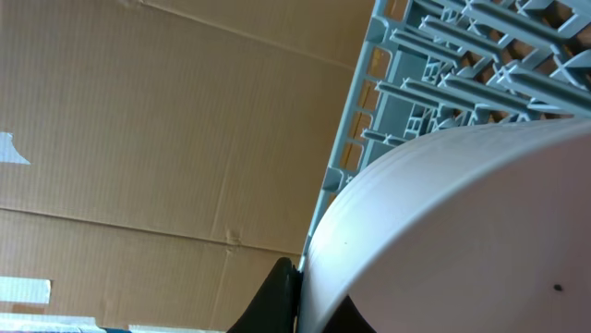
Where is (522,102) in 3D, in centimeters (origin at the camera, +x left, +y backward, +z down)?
(-17.3, -22.9, -5.0)

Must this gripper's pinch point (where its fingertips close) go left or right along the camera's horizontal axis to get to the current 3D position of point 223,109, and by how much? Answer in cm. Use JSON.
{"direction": "left", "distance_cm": 12.9}

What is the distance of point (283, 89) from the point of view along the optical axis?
1.763ft

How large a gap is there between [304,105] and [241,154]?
0.475 ft

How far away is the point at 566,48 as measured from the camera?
0.220 meters

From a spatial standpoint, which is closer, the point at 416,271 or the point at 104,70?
the point at 416,271

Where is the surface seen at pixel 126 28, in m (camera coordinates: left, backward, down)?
(0.273, -0.471, -0.220)

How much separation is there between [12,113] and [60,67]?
106 millimetres

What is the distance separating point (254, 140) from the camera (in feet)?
1.801

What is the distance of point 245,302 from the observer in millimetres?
625

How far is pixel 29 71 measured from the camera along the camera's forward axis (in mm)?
462

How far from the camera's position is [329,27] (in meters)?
0.527

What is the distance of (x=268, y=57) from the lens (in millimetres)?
520

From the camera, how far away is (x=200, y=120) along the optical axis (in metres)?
0.523

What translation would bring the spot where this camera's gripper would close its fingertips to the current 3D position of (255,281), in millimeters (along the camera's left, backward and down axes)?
(87, -523, 203)

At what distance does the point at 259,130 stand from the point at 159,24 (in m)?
0.235

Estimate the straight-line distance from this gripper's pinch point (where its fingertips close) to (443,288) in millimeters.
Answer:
51

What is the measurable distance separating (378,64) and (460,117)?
12.1cm

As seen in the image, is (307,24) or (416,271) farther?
(307,24)

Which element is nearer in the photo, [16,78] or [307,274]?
[307,274]

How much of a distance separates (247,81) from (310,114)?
126 mm

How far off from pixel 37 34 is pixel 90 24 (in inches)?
3.04

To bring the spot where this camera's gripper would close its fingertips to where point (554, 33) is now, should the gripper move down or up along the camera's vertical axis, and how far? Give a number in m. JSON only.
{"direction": "up", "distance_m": 0.132}

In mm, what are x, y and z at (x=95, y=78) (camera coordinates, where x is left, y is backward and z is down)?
(327, -479, -143)

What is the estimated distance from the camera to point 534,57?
23.6 cm
